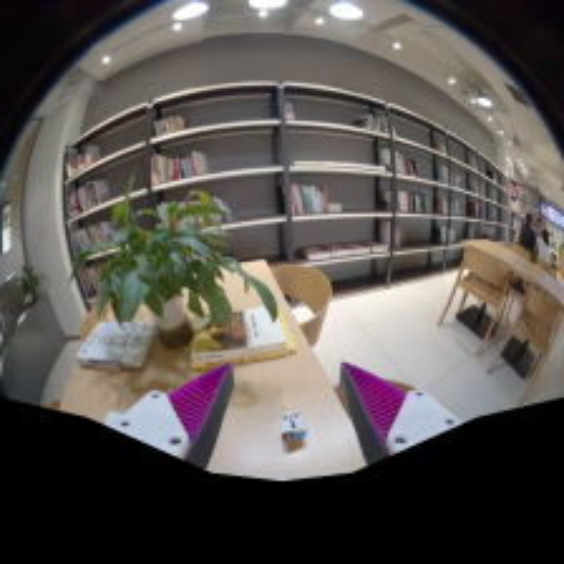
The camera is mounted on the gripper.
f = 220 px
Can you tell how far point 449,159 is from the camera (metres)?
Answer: 1.74
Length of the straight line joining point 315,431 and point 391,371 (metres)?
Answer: 1.19
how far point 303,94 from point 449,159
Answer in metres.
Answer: 1.88
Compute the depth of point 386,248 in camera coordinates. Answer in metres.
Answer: 2.09
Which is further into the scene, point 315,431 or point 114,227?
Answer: point 114,227
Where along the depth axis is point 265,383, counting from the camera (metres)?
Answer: 0.39
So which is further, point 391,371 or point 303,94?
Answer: point 303,94
